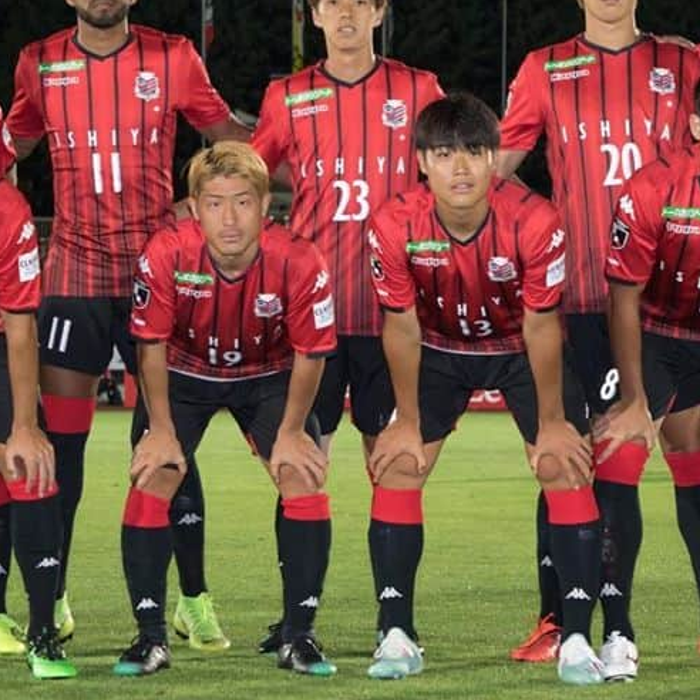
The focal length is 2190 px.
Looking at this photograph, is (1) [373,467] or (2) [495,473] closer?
(1) [373,467]

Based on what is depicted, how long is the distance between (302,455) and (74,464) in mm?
1204

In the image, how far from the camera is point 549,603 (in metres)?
7.84

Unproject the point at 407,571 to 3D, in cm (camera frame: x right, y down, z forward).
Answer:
(19, 73, 734)

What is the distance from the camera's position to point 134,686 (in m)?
6.88

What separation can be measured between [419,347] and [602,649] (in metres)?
1.17

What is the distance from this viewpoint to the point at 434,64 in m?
68.4

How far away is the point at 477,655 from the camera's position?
7738 millimetres

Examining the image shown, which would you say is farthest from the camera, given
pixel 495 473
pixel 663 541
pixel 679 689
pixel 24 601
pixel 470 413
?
pixel 470 413

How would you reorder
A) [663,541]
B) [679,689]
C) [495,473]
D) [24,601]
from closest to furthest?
[679,689] < [24,601] < [663,541] < [495,473]

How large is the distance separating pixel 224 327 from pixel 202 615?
1.19 meters

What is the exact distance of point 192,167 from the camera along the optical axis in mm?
7311

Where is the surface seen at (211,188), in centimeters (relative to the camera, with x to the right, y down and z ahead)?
(-46, -53, 722)

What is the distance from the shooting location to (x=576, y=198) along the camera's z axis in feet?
25.4

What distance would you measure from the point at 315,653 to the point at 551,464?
99 cm

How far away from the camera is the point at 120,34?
8.13m

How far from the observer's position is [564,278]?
736cm

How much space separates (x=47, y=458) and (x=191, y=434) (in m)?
0.61

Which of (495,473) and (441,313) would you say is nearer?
(441,313)

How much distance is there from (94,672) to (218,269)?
1.39 m

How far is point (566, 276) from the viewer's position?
7.69m

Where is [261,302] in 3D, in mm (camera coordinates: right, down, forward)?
(-299, -160, 7353)

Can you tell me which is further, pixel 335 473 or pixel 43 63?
pixel 335 473
